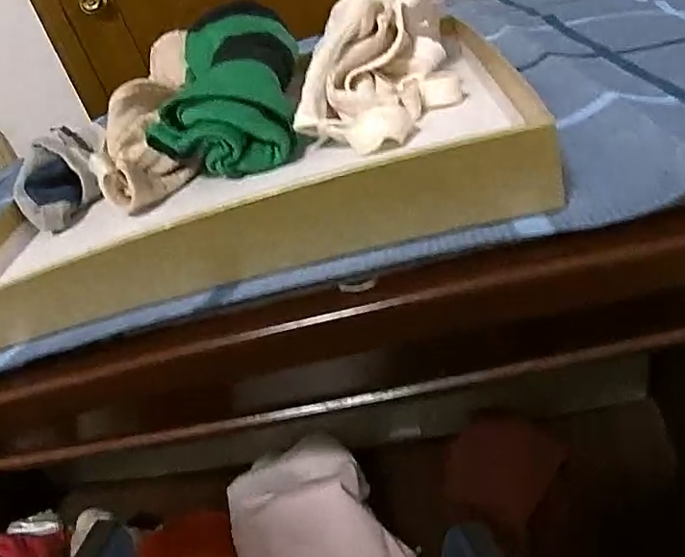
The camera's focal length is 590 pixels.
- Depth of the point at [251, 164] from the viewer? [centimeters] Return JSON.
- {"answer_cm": 29.3}
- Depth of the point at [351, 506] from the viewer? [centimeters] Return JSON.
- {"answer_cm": 26.3}
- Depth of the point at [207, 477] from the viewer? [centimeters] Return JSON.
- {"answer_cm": 33.6}
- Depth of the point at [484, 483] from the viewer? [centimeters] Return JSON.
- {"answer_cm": 26.1}
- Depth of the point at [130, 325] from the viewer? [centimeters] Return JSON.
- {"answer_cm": 20.9}
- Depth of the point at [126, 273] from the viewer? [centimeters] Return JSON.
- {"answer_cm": 20.8}
